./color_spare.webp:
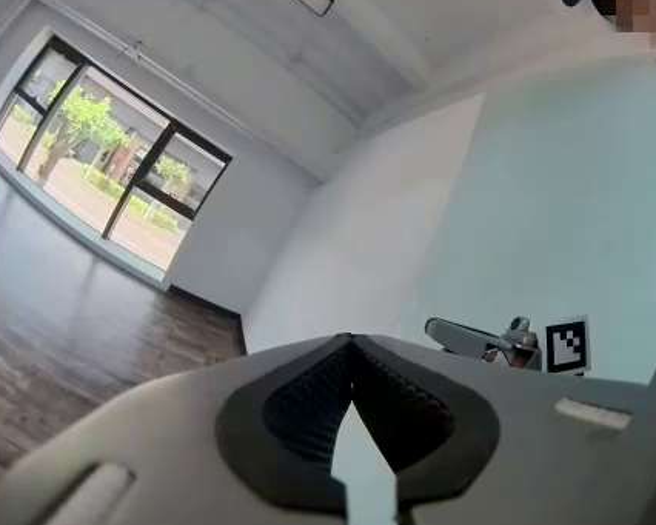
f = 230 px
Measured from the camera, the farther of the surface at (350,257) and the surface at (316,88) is the surface at (316,88).
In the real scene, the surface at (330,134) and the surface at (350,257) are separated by 2.2 m, point to point.
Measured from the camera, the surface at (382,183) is 1.5 m away.
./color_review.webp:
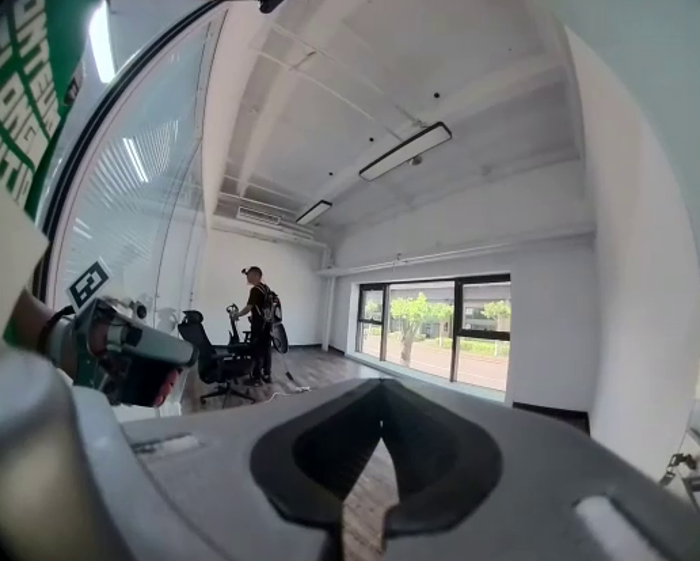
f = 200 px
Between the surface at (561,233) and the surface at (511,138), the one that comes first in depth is the surface at (561,233).
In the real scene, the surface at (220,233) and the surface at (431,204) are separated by 4.9 m, point to point.
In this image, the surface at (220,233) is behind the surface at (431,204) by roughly 1.3 m.
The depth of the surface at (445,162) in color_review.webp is 2.6 m.
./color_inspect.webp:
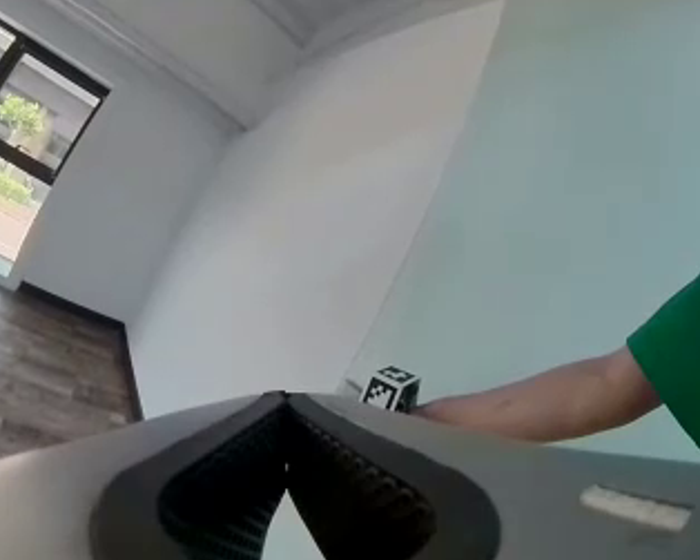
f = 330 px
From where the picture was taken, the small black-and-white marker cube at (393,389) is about 0.6 m away.
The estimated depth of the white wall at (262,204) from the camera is 1.6 m.
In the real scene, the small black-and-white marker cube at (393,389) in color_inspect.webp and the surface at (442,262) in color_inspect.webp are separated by 0.3 m, point to point.
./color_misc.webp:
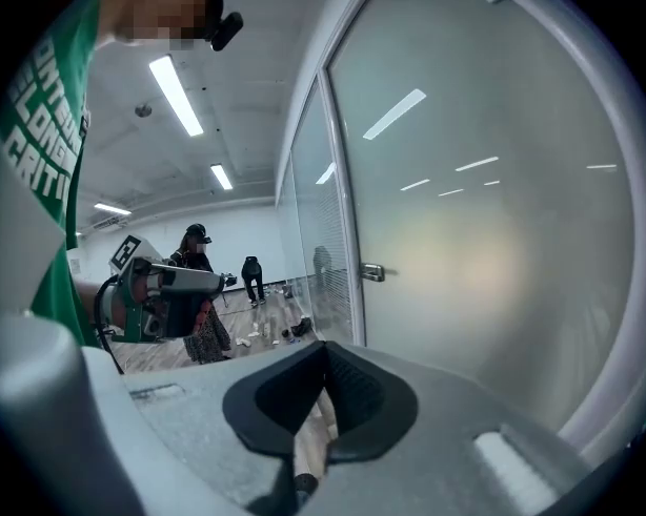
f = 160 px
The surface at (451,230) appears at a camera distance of 0.3 m.
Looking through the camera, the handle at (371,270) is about 0.7 m away.
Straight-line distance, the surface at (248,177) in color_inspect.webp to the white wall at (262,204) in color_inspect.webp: 0.4 m.
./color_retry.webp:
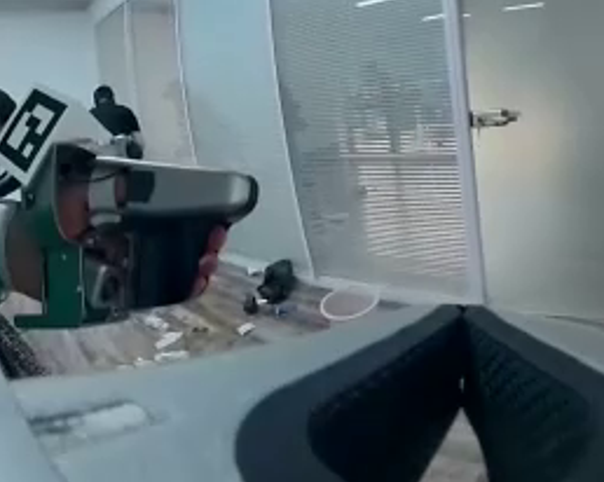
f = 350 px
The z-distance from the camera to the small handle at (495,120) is 1.2 m.
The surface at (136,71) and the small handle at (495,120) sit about 3.3 m from each other.
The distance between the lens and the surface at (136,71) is 3.3 m.
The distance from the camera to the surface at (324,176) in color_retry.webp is 2.0 m.
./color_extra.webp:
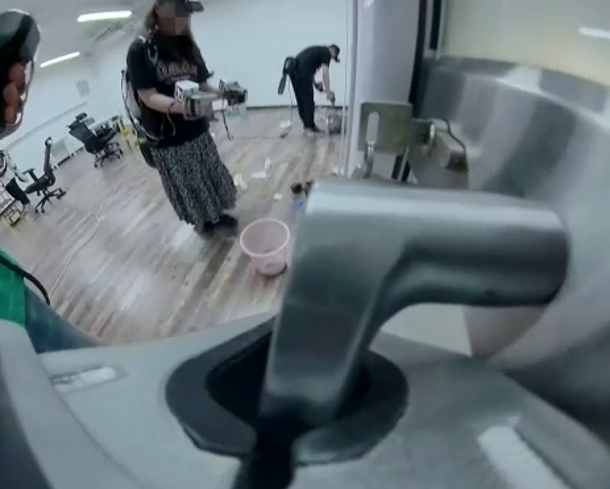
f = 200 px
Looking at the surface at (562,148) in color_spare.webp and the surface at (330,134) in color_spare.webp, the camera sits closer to the surface at (562,148) in color_spare.webp.
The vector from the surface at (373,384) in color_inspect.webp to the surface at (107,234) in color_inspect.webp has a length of 2.6 m.
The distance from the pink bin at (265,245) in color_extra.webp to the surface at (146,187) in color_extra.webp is 1.9 m.
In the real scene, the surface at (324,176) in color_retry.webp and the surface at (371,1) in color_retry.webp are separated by 1.0 m, point to point.
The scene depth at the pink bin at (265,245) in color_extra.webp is 1.3 m.
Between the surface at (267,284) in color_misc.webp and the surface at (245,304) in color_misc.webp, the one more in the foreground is the surface at (245,304) in color_misc.webp.
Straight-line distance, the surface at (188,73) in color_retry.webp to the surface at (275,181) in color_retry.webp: 1.1 m.
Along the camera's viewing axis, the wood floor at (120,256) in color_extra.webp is 1.3 m out.
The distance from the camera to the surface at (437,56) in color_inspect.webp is 1.1 m.
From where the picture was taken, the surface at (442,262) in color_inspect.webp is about 0.8 m away.
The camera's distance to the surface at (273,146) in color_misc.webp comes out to 3.1 m.
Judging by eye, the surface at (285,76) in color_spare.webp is 2.5 m from the camera.
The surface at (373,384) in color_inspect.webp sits 0.6 m from the camera.
